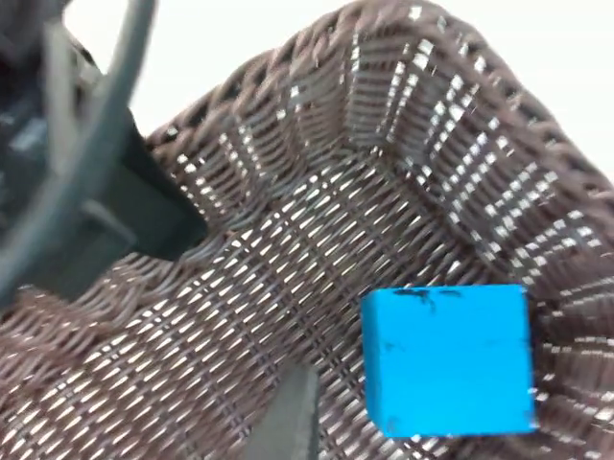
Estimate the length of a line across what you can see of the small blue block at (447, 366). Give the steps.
True size ~ 5.1 cm
Edges: (445, 286), (450, 434)
Apparent size = sqrt((450 - 445)**2 + (434 - 286)**2) = 148 px
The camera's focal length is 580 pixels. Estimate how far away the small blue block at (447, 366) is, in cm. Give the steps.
Depth = focal length * true size / apparent size = 580 * 5.1 / 148 = 20.0 cm
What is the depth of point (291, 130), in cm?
25.9
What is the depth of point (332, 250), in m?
0.312
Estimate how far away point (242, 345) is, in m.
0.301
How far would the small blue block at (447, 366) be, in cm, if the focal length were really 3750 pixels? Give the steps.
Depth = focal length * true size / apparent size = 3750 * 5.1 / 148 = 129.2 cm
